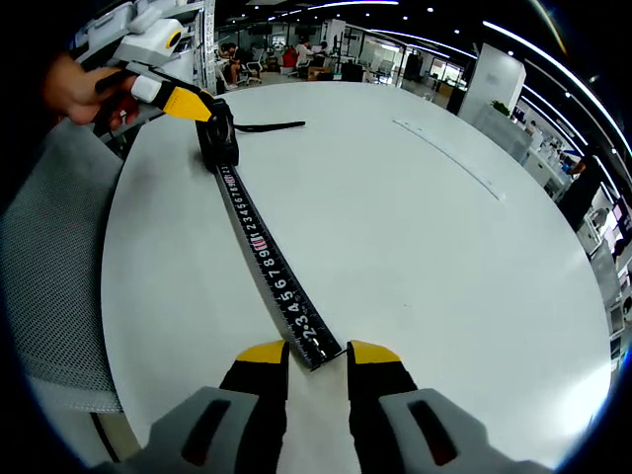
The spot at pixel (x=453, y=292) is 0.000 m above the table.
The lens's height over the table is 0.144 m.
